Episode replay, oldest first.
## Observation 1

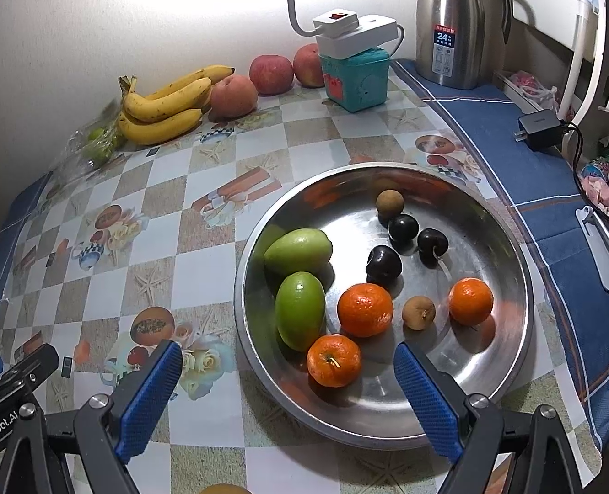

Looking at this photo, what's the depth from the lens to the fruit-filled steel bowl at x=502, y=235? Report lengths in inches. 7.8 in.
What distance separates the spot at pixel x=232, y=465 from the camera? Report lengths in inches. 6.1 in.
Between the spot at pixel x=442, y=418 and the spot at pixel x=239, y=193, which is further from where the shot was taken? The spot at pixel x=239, y=193.
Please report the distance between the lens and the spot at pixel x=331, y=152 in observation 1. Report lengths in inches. 12.3 in.
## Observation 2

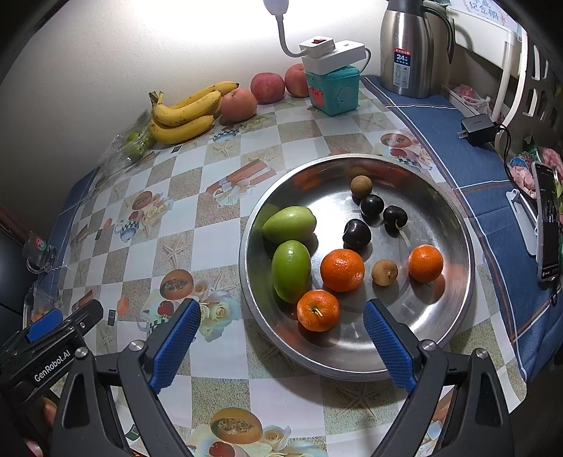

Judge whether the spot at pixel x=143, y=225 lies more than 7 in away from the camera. Yes.
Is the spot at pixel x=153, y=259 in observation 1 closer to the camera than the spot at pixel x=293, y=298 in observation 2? No.
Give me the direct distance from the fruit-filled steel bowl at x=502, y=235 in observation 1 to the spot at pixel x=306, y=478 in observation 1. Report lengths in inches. 9.6 in.
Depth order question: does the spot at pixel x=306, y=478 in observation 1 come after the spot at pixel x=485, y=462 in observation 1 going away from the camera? Yes.
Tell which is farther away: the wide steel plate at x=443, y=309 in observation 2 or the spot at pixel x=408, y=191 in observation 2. The spot at pixel x=408, y=191 in observation 2.
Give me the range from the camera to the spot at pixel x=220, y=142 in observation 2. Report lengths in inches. 13.8 in.
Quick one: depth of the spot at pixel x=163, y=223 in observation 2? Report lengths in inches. 11.5 in.
